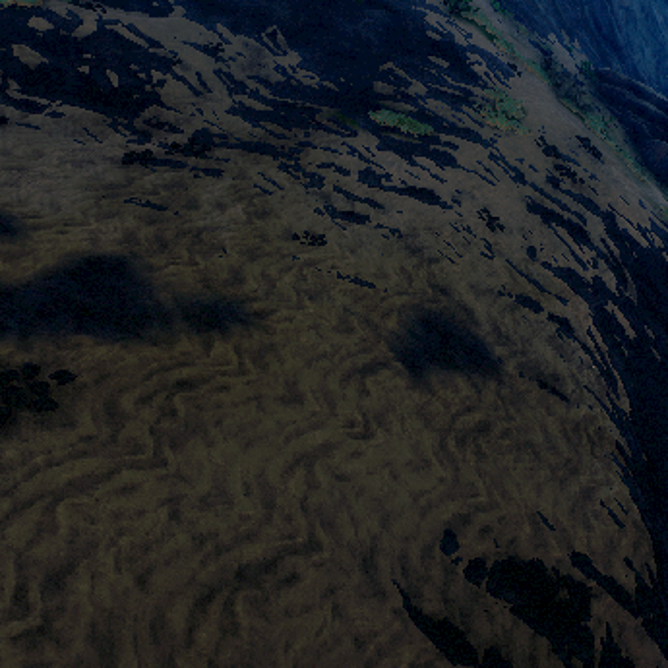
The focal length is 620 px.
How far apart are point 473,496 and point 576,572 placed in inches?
50.2

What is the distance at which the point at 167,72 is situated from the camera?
505 inches

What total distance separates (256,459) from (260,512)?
1.72 feet

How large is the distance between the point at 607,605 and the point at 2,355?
238 inches

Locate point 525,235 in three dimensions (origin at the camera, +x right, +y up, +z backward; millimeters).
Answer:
(3457, 1767, -10712)

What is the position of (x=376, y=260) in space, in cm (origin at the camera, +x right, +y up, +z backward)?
(65, 105, -877)

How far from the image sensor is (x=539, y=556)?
585cm

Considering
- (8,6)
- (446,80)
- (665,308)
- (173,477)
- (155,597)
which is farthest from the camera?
(446,80)

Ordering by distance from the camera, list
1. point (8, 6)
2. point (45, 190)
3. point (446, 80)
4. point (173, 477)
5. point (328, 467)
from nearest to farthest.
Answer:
point (173, 477), point (328, 467), point (45, 190), point (8, 6), point (446, 80)

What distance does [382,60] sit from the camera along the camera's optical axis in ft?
50.4

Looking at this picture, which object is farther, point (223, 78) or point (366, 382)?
point (223, 78)

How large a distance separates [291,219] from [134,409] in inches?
173

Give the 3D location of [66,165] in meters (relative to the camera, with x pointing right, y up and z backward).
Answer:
(-3.79, 2.44, -9.47)

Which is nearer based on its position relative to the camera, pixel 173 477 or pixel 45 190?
pixel 173 477

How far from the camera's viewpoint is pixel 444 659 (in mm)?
4796

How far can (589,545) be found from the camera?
6242mm

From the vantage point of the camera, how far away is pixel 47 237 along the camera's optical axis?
24.6ft

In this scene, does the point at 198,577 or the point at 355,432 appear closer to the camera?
the point at 198,577

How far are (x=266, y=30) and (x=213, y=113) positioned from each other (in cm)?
469

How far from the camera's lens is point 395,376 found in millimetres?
6988

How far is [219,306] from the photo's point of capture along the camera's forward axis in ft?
23.1

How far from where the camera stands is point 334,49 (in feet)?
51.2

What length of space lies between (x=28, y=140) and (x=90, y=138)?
0.90m
